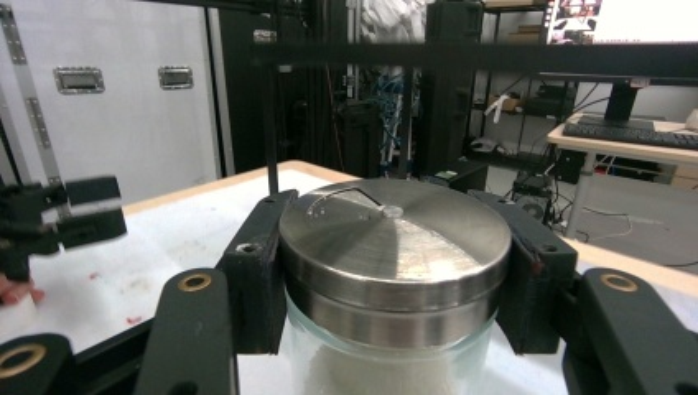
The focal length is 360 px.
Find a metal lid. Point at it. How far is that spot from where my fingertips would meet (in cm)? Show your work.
Where the fingertips would meet: at (377, 217), depth ≈ 11.2 cm
Metal lid: at (395, 244), depth ≈ 7.4 cm
Ahead = object depth - fingertip depth = 7.4 - 11.2 = -3.8 cm
Right of the fingertips ≈ 0.1 cm
Down from the fingertips ≈ 0.3 cm
Total distance = sqrt(ahead^2 + right^2 + down^2) = sqrt((-3.8)^2 + 0.1^2 + 0.3^2) = 3.8 cm
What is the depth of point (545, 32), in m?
1.310
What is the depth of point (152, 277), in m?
0.355
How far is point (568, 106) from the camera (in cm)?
257.6
